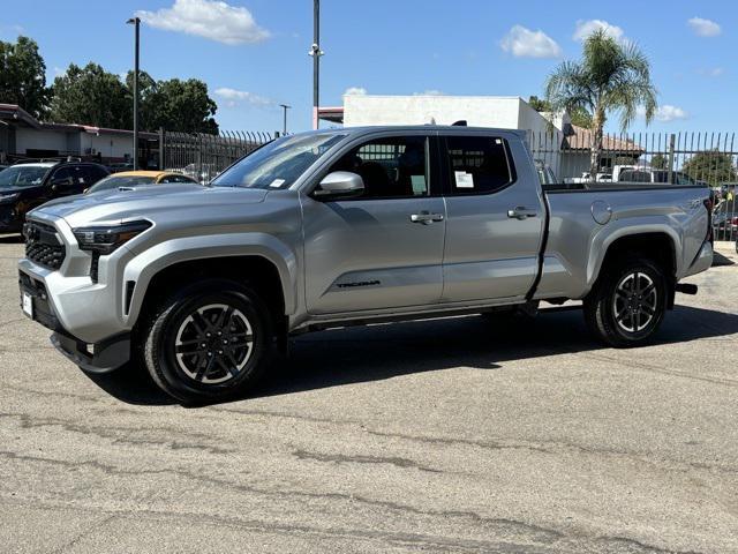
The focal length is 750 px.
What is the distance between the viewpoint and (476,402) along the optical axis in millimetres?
5488

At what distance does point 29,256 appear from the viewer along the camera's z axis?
5.59 meters

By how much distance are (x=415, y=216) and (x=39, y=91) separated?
7788 cm

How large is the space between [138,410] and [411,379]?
7.00 ft

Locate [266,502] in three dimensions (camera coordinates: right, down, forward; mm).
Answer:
(-518, 1143, 3793)

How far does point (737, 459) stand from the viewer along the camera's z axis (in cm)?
449

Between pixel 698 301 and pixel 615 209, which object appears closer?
pixel 615 209

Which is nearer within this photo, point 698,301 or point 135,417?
point 135,417

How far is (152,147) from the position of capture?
48.8m

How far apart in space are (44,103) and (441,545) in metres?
81.9

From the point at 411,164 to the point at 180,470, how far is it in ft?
10.1

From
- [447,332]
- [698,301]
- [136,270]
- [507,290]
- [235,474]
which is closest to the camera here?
[235,474]

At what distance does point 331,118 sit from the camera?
32.2 metres

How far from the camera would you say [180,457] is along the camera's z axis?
14.3 ft

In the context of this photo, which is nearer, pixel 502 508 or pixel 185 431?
pixel 502 508

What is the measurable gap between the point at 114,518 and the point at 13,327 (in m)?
4.89

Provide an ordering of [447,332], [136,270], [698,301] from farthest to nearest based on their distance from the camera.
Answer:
[698,301], [447,332], [136,270]

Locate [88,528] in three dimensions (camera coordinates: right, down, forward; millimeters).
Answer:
(-1309, 1169, 3486)

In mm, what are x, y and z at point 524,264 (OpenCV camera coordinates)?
(1336, -104, 6441)

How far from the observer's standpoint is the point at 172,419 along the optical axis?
5000mm

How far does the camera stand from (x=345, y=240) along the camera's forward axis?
5.58m

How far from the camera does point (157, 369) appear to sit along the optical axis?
505 centimetres

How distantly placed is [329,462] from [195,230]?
183 centimetres
